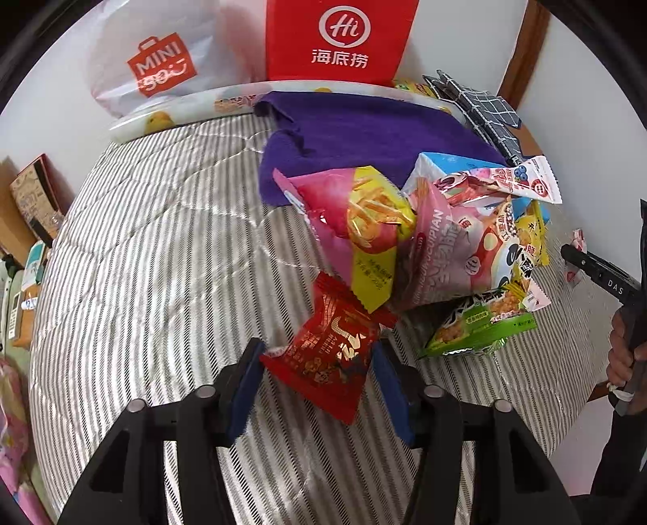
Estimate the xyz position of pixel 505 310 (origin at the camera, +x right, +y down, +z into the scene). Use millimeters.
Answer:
(99, 16, 104)

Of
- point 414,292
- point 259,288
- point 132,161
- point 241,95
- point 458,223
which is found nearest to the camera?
point 458,223

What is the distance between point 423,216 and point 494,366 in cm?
13.0

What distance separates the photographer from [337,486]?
10.2 cm

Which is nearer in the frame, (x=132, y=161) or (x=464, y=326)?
(x=464, y=326)

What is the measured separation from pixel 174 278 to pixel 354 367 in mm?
135

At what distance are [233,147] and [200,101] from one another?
0.381 ft

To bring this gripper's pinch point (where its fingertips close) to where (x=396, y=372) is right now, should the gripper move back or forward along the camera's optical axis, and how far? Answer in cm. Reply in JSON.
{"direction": "back", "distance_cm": 4.4}

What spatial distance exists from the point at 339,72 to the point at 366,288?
1.300 feet

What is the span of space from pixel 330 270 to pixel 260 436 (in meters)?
0.117

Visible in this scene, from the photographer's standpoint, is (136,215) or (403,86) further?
(403,86)

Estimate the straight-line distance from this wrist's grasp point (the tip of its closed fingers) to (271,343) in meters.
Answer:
0.030

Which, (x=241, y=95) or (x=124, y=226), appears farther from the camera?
(x=241, y=95)

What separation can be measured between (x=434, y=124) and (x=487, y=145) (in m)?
0.103

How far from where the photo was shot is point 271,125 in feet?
0.926

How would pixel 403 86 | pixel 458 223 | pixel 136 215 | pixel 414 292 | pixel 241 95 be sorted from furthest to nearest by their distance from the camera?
1. pixel 403 86
2. pixel 241 95
3. pixel 136 215
4. pixel 414 292
5. pixel 458 223

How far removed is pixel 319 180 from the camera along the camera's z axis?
0.143 m

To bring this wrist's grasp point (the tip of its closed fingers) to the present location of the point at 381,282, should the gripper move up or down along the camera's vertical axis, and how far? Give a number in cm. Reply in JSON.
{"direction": "up", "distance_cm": 3.3}

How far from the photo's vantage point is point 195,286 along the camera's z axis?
0.509 ft

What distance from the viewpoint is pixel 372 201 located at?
0.130m

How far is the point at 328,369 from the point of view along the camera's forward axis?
0.113 meters

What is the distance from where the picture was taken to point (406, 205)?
5.06 inches

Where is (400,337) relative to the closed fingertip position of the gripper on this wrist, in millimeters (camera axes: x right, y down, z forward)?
(53, 2, 21)

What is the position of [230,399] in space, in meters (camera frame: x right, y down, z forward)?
(-0.029, 0.039, 0.071)

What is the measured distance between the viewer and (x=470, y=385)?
0.455 ft

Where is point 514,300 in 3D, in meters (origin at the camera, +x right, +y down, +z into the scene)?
(0.108, 0.011, 0.106)

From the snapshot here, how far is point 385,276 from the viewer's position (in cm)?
13.5
